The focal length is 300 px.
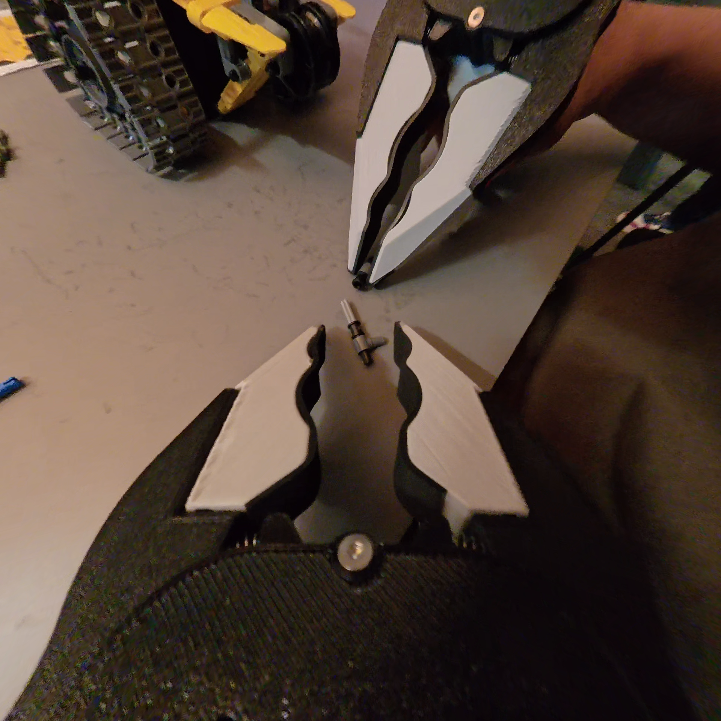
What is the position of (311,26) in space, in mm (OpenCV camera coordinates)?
(-22, -152, 138)

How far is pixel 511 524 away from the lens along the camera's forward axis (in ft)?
0.198

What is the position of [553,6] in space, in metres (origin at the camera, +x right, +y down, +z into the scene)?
(0.070, -0.128, 0.109)

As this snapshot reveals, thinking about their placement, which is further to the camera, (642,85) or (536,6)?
(642,85)

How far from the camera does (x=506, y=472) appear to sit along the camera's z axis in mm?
70

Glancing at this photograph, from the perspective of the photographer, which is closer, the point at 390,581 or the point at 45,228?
the point at 390,581

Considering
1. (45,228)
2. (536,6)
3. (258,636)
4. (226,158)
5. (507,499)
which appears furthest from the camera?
(226,158)

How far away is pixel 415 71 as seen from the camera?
0.444 ft

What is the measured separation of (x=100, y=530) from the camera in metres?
0.113

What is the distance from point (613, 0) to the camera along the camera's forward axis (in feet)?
0.350

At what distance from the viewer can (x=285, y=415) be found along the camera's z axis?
85 millimetres

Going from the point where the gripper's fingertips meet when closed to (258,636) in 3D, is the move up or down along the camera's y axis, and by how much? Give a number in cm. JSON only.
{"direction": "down", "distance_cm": 5.3}

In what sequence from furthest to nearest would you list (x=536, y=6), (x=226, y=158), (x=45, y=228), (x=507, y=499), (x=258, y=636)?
(x=226, y=158) > (x=45, y=228) > (x=536, y=6) > (x=507, y=499) > (x=258, y=636)

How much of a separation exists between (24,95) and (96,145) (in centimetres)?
6.5

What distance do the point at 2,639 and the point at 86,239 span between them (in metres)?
0.173

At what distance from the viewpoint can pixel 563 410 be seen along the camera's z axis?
0.150 m

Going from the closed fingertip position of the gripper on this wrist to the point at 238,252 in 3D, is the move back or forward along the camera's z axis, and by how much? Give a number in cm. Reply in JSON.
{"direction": "forward", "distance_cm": 2.1}

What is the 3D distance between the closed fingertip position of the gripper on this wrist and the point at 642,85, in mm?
217

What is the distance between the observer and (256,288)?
0.167 meters

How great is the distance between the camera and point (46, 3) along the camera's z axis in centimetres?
15.5

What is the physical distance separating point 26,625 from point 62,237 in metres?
0.173

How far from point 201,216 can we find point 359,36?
0.254 metres

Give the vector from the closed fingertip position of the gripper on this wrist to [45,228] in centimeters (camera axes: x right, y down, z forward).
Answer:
(-16.9, -5.6, 1.0)

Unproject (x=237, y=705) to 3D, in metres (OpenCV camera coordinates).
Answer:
(-0.015, 0.043, 0.037)

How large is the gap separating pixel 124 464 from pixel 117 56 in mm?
183
